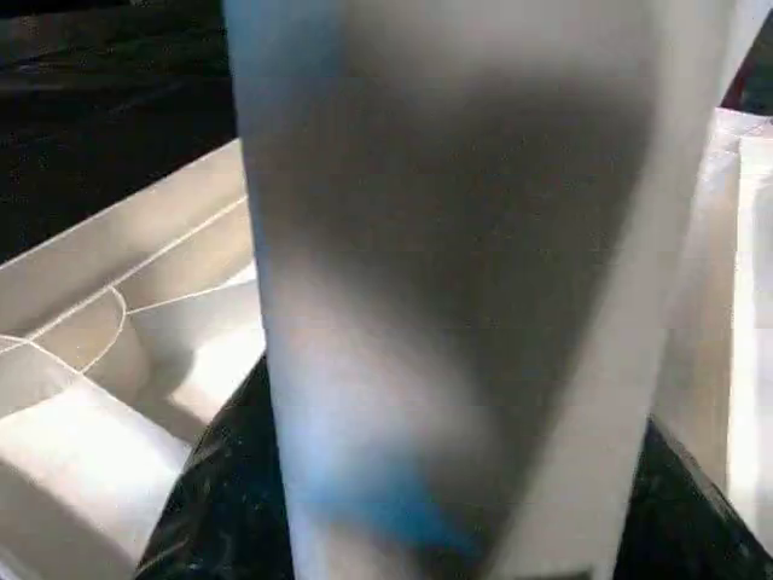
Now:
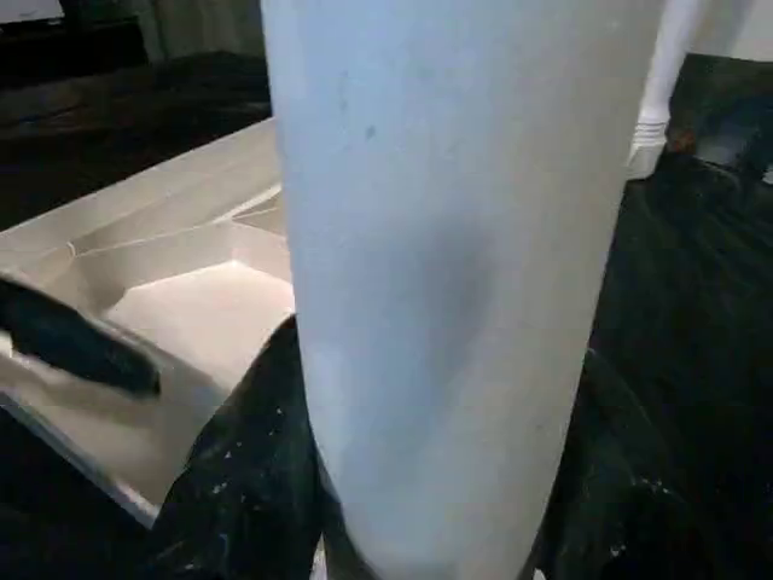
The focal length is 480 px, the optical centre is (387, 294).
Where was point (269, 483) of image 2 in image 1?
on the gripper
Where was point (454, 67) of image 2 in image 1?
out of view
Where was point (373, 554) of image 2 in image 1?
out of view
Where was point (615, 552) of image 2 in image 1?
on the gripper
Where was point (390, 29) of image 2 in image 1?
out of view
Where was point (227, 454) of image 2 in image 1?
on the gripper
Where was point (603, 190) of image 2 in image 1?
moved
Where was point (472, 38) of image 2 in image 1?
out of view
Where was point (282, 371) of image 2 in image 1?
on the gripper
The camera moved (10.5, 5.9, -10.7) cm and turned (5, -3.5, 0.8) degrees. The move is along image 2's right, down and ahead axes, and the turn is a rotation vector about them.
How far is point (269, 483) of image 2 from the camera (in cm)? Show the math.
Same point in image 1: it moves with the camera, so can't triangulate
Estimated depth ≈ 6.0 cm
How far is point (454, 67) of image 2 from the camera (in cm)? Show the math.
Same point in image 1: out of view, so can't triangulate
Estimated depth ≈ 4.2 cm
